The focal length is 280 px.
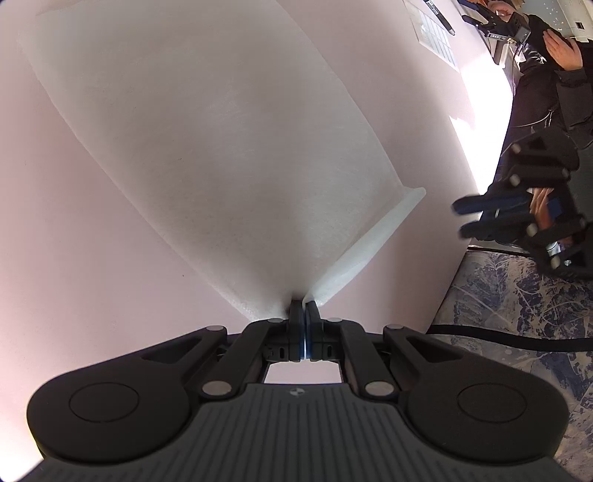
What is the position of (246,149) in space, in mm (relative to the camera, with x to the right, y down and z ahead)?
(-27, -49, 140)

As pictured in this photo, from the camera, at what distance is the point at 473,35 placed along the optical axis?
1.397ft

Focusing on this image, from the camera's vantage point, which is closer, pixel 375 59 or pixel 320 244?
pixel 320 244

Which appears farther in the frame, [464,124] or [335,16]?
[464,124]

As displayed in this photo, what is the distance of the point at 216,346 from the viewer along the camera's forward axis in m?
0.084

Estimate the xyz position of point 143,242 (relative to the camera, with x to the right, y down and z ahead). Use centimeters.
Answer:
(-7.0, 0.0, 11.3)

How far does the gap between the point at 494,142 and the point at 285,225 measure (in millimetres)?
490

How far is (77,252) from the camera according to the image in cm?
9.5

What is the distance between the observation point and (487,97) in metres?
0.408

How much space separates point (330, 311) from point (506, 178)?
15.1 centimetres

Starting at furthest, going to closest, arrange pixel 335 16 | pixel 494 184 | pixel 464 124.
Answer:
pixel 464 124 > pixel 335 16 > pixel 494 184

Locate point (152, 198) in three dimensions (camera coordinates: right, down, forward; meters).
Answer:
(-0.066, -0.020, 0.115)

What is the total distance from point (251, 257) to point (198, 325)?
0.045 m

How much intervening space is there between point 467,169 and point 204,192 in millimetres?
329

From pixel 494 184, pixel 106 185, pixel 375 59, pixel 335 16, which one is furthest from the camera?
pixel 375 59

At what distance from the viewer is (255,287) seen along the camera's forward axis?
0.146 m

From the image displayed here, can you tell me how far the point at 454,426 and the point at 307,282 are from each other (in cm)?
12.8

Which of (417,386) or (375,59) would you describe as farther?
(375,59)

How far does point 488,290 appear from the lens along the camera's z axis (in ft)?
0.791

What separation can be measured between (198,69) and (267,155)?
0.209 ft

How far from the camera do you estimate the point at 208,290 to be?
0.131 m

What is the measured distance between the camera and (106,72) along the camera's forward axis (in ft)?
0.309

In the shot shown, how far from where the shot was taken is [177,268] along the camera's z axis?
0.122 metres
